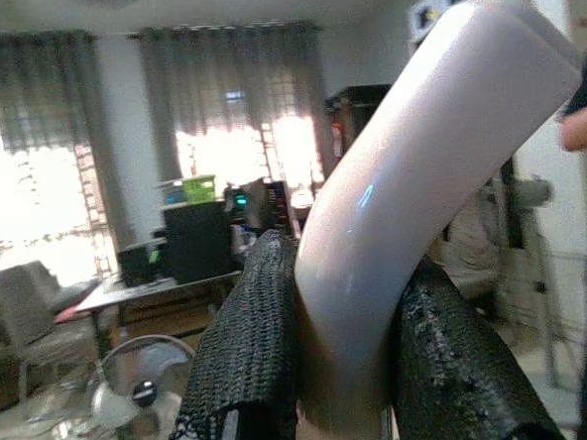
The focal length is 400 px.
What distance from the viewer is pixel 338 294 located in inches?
2.74

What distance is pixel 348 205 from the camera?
7.0 cm

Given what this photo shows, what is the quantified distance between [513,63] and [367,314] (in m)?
0.05

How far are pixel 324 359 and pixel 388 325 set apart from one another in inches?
0.52

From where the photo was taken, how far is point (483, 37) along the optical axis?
66 mm

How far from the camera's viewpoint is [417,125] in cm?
6.8

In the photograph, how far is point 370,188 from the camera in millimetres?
69

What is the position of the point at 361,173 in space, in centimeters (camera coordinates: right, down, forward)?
(1.2, -0.8, 7.1)

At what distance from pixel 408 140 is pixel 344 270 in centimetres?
2.5

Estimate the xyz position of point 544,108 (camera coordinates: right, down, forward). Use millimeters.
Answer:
(43, -19, 68)

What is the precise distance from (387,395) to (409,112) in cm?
5.4

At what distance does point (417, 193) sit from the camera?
0.07 metres

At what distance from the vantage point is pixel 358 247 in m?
0.07

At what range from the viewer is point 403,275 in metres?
0.07

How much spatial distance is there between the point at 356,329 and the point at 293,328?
0.48 inches

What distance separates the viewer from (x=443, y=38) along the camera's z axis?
70 millimetres

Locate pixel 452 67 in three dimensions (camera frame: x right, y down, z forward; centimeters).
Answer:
(2.7, -2.6, 6.7)

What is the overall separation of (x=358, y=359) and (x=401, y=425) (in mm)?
13
